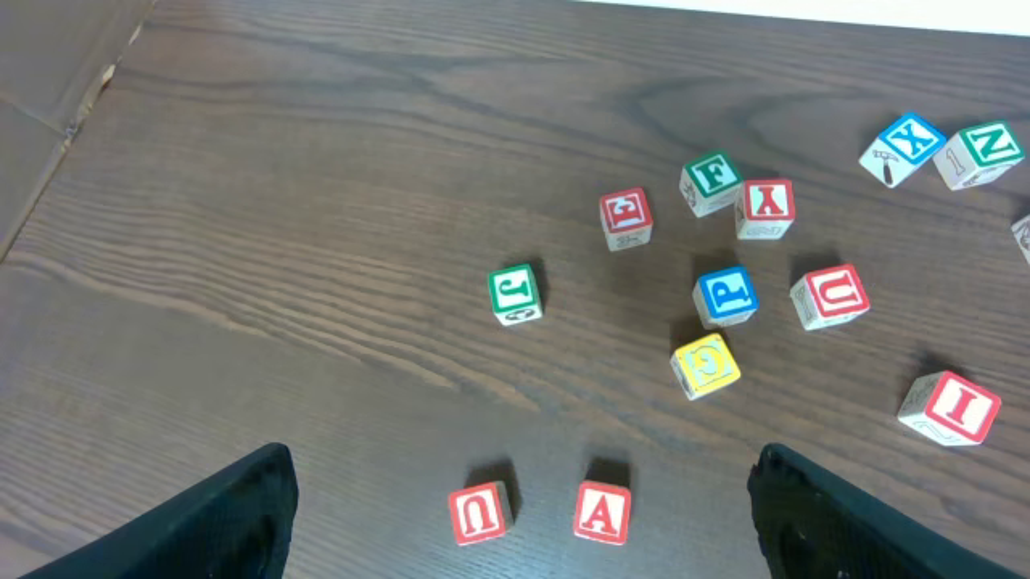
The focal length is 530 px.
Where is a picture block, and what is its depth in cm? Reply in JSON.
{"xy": [628, 222], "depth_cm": 35.4}
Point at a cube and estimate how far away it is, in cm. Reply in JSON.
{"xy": [910, 142], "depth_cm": 33.9}
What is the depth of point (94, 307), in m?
0.45
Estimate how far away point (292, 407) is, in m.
0.39
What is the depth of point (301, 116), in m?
0.47
